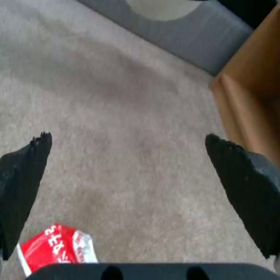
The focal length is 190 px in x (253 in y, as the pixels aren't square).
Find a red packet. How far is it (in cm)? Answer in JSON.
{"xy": [56, 249], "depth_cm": 27.6}
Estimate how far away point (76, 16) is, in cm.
58.4
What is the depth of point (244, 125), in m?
0.618
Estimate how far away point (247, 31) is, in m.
0.713
